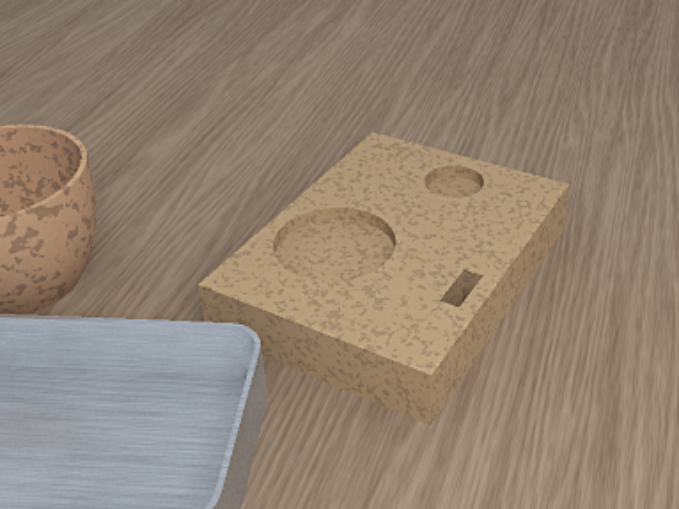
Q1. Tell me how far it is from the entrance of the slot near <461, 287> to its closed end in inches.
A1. 0.5

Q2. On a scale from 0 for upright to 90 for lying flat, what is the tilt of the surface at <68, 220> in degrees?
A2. 3

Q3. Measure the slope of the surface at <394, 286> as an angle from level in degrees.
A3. 0

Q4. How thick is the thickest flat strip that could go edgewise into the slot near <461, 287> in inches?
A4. 0.3

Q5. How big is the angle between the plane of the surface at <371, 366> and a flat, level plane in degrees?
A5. 90

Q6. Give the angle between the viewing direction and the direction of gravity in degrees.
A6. 53

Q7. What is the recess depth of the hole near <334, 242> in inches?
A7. 0.2

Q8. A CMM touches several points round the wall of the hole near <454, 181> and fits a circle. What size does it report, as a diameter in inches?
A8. 0.9

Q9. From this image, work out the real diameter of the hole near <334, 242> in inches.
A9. 1.7

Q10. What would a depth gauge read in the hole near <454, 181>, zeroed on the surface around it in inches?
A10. 0.2

